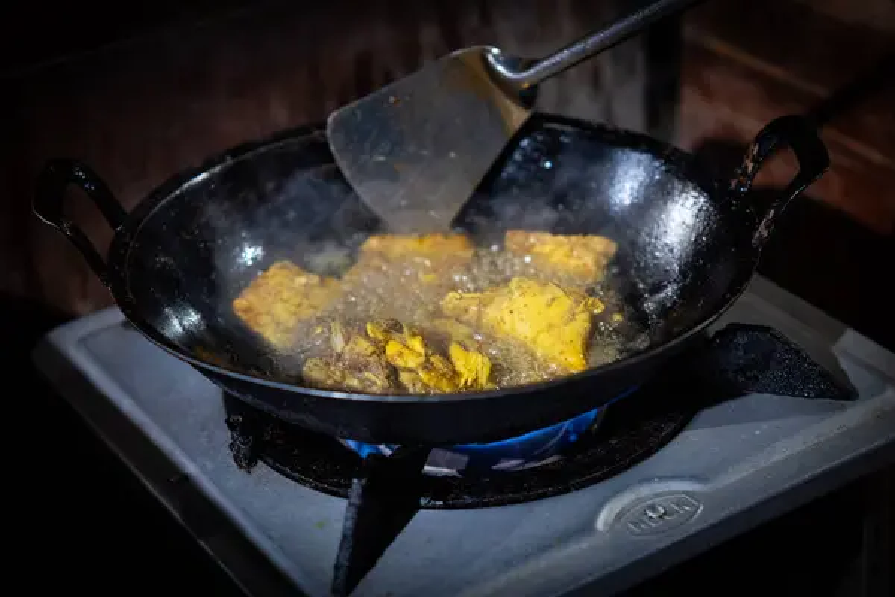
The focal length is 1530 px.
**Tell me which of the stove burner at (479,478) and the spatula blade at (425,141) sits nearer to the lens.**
stove burner

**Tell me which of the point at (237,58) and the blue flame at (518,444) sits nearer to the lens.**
blue flame at (518,444)

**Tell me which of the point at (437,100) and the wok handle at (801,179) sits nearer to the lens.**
wok handle at (801,179)

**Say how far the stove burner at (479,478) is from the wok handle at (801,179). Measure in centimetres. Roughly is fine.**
20

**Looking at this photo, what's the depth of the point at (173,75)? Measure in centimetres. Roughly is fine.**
89

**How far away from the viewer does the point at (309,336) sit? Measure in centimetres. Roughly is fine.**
79

